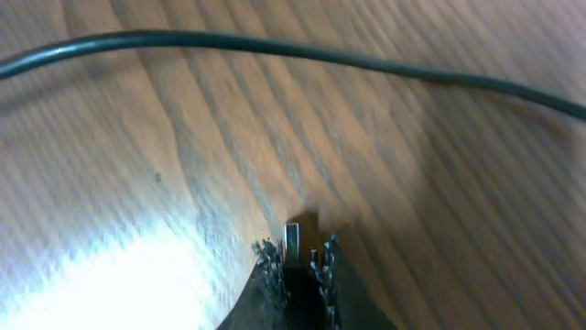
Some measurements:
What's the depth to the spot at x=395, y=17 in cm? A rough figure will do. Format: JSON Answer: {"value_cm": 12}
How much distance separates the camera from the spot at x=546, y=310 in cm? A rough figure will do. Format: JSON Answer: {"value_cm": 10}
how far away is the spot at x=398, y=188 from the camera in this shot
In cm, please. A rough figure will do. Format: JSON Answer: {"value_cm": 11}
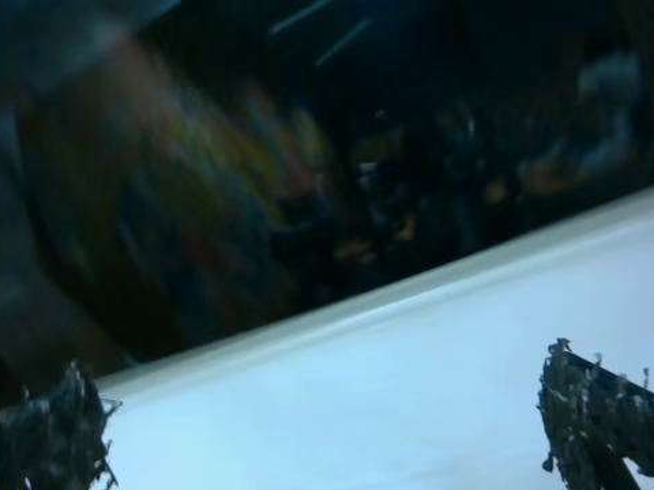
What's the depth to the spot at x=112, y=432 in cm? A rough figure will do. Format: JSON Answer: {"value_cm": 65}
How much distance separates the camera from the spot at x=620, y=286 in cm? A rough figure will do. Format: JSON Answer: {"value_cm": 47}
how far away is the spot at x=34, y=200 from the camera in this shot
In cm, please. A rough figure will do. Format: JSON Answer: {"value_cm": 66}
